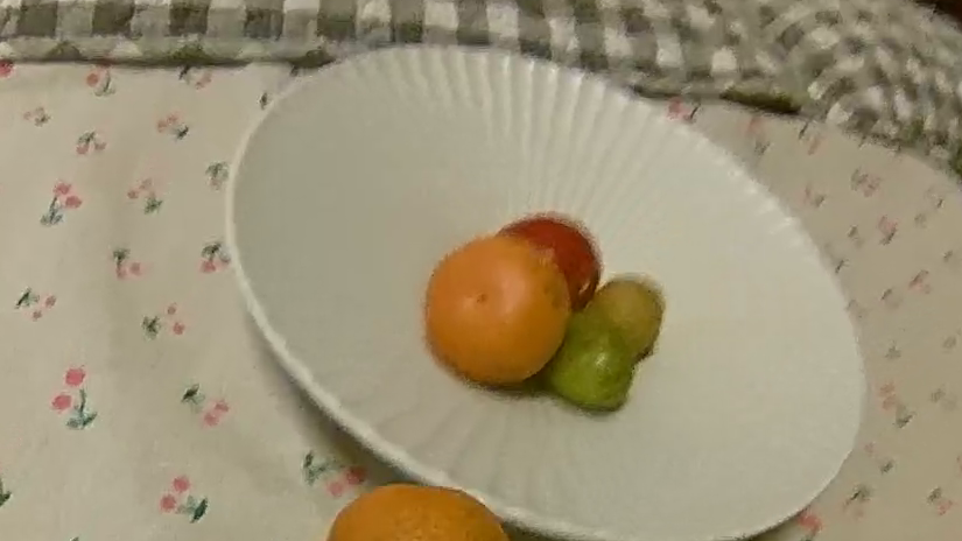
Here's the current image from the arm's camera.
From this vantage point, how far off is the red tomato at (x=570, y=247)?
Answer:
271 mm.
